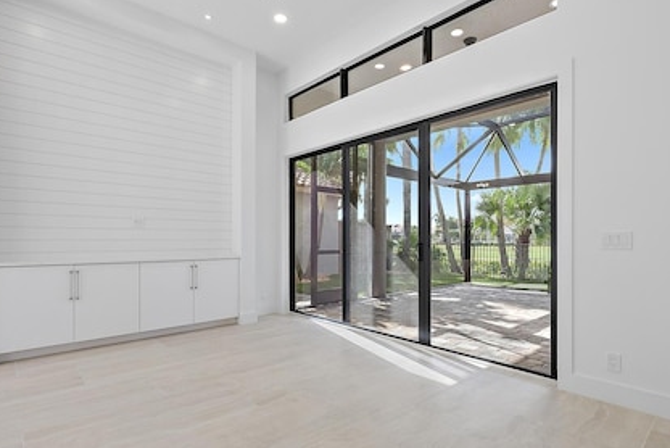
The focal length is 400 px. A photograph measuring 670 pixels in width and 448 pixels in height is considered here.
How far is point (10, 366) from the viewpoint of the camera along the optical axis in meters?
3.32

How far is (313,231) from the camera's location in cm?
574

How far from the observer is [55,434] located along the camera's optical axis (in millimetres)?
2137

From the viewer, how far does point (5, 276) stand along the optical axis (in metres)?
3.45

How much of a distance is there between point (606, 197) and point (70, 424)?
12.2 ft

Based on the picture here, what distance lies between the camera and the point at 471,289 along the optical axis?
13.4 ft

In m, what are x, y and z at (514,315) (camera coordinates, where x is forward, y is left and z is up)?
(4.23, -1.89, -0.98)

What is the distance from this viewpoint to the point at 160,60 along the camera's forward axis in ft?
15.9

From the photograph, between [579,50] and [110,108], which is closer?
[579,50]

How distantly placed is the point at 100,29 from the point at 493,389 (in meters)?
5.23

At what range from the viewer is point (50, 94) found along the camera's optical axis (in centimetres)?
408

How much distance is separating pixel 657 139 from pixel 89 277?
478 cm

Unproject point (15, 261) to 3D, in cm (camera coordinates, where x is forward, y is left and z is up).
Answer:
(363, 300, -37)

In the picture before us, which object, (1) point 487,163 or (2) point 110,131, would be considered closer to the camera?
(1) point 487,163

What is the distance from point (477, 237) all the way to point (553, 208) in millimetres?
854

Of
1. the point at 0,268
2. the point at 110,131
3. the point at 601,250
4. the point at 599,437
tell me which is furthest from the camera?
the point at 110,131

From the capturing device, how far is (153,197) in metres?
4.72

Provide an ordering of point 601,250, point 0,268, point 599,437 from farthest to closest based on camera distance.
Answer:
point 0,268, point 601,250, point 599,437

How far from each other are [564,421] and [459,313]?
186cm

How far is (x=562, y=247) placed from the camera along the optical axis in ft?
9.74

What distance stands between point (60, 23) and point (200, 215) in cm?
245

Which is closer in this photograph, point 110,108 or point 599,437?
point 599,437

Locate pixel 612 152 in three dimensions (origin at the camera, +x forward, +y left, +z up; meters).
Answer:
(2.76, -1.86, 0.47)
